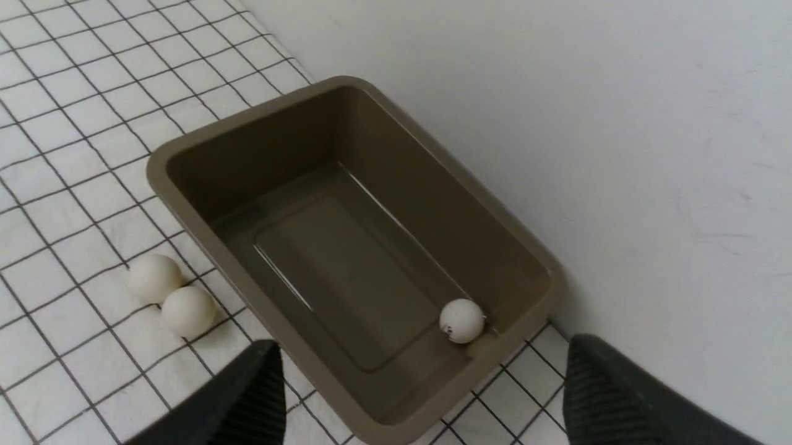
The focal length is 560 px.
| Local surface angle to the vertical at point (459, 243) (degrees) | 6 |
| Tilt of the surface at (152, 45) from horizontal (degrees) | 0 |
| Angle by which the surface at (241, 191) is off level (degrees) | 78 |
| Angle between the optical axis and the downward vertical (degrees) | 38 |
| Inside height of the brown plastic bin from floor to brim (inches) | 3.7 |
